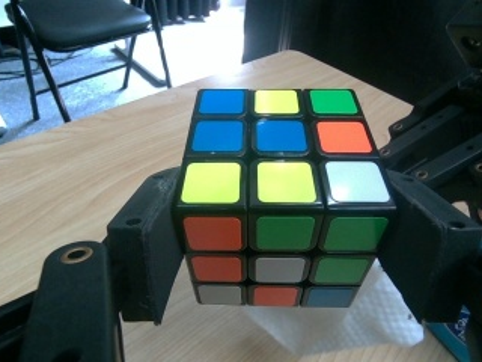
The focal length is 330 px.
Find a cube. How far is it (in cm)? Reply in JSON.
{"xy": [283, 201], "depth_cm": 7.3}
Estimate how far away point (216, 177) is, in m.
0.078
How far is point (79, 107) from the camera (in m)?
1.394
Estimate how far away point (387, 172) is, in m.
0.087
